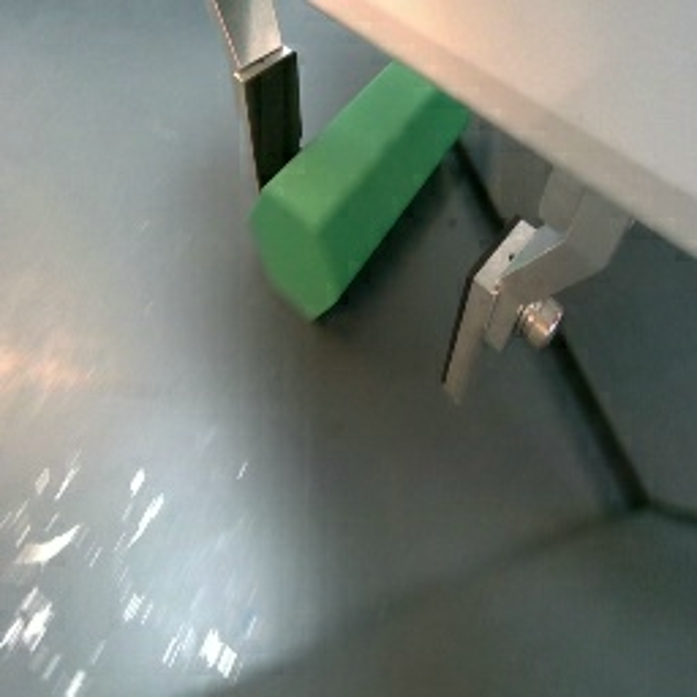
Which of point (39, 281) and point (161, 662) is at the front, depth-wise?
A: point (39, 281)
B: point (161, 662)
B
Tell me how far into the scene point (142, 178) sits, measured from the camera.
A: 322 millimeters
B: 183 millimeters
B
Give me the range from the camera to point (494, 175).
A: 115 millimeters
B: 186 millimeters
C: 71 millimeters
B
Is point (554, 39) or point (47, 181) the nearer one?
A: point (47, 181)
B: point (554, 39)
B
What's the distance to point (115, 480) from the camera position?
A: 257 millimeters
B: 129 millimeters
C: 65 millimeters
B
